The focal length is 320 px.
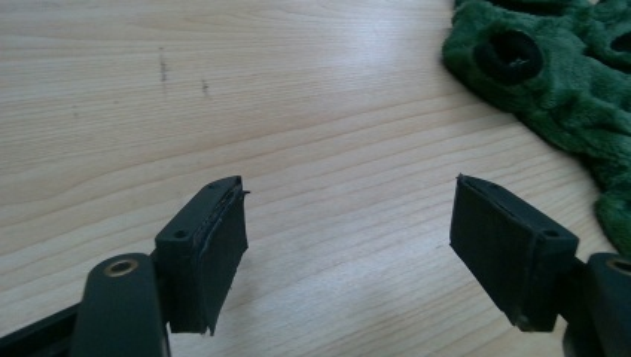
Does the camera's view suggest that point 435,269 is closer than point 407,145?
Yes

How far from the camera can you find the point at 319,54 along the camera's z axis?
0.666 ft

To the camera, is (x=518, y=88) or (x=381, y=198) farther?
(x=518, y=88)

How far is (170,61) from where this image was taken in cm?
18.4

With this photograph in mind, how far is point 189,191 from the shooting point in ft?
0.473

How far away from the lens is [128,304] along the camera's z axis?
5.5cm

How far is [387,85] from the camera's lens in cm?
19.6

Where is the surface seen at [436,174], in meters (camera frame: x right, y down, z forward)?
(0.063, -0.002, 0.165)

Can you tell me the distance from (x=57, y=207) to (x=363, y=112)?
0.498 feet

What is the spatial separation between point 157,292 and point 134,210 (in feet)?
0.300

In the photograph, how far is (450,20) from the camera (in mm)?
242

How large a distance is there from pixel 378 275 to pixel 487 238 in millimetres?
60

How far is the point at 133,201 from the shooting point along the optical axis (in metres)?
0.138

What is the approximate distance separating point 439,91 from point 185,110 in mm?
150

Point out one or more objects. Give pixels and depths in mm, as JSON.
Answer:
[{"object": "cloth", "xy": [566, 82], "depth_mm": 184}]

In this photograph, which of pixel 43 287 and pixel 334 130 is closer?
pixel 43 287

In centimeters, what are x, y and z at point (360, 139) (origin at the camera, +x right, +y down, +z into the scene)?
(2.5, -2.1, 17.2)

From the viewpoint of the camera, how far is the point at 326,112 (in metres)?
0.178
